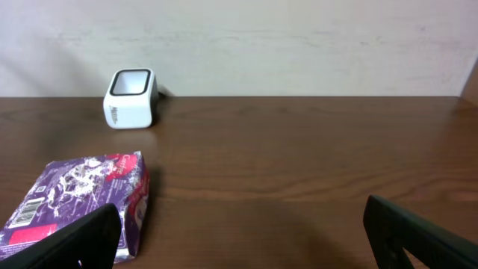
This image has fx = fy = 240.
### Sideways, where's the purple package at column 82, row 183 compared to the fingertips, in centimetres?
17 centimetres left, more or less.

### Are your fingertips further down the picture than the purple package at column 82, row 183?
Yes.

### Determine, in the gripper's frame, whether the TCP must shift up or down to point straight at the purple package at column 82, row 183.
Move down.

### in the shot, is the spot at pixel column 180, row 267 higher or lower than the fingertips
In the shot, the spot at pixel column 180, row 267 appears lower than the fingertips.

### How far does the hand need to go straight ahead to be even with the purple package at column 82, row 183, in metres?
Estimated 0.15 metres.

